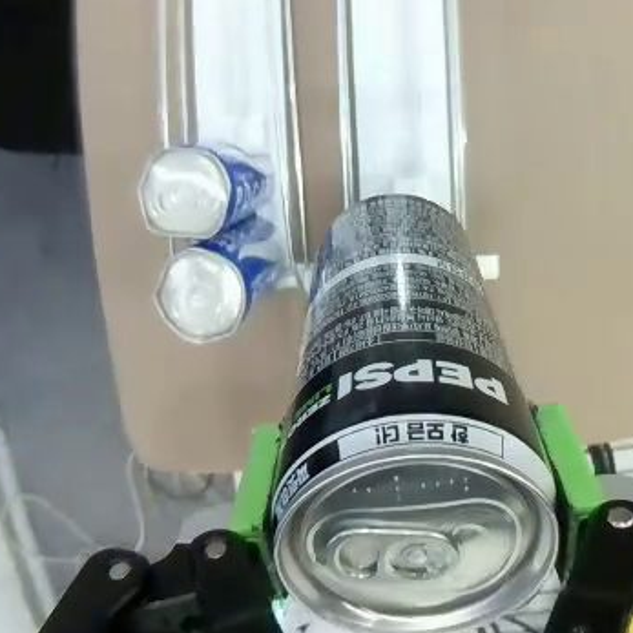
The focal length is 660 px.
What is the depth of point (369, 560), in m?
0.11
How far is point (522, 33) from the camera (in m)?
0.46
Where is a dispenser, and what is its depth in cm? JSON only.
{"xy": [394, 28], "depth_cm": 45.3}
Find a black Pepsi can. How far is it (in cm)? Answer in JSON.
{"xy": [402, 342], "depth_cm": 13.4}
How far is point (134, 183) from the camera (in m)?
0.48
